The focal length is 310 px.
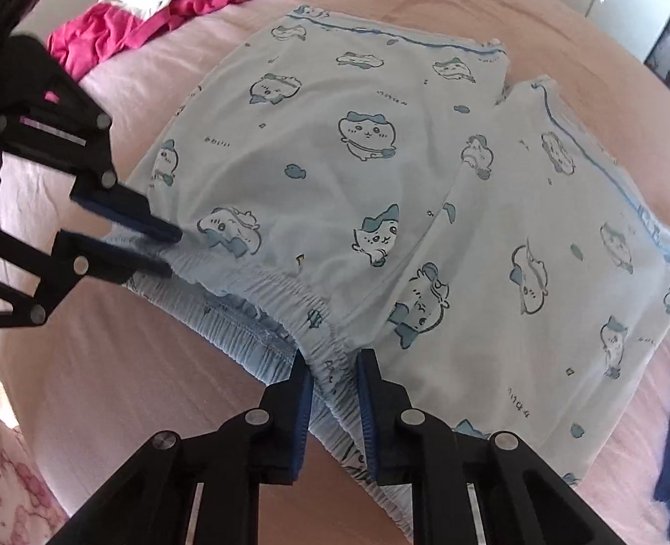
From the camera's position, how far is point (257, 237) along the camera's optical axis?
0.509 ft

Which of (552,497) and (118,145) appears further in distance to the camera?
(118,145)

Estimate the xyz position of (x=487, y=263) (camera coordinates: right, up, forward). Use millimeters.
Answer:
(83, 5, 154)

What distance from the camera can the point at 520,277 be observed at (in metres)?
0.151

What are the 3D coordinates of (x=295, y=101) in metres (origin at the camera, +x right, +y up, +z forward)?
(-0.028, 0.120, 0.193)

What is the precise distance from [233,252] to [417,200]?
10.3 centimetres

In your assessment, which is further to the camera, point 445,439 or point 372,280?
point 372,280

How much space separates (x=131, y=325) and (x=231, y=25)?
31.7 cm

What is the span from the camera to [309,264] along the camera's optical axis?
149mm

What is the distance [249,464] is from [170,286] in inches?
4.27

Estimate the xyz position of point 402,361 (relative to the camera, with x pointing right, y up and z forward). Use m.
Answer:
(0.031, -0.042, 0.138)

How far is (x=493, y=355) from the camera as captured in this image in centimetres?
13.6

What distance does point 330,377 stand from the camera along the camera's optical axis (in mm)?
118

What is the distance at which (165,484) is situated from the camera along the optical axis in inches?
2.00

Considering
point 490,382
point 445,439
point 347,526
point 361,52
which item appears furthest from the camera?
point 361,52

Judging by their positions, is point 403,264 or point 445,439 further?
point 403,264

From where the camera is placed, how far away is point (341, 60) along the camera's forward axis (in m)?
0.214

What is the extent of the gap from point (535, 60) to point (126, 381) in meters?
0.455

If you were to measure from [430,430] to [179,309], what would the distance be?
0.406ft

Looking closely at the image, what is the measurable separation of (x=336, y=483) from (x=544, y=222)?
188mm

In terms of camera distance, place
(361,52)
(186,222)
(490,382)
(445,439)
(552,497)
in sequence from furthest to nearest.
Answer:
(361,52)
(186,222)
(490,382)
(445,439)
(552,497)

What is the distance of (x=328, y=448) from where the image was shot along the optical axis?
11.6 centimetres

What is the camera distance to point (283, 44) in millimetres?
224
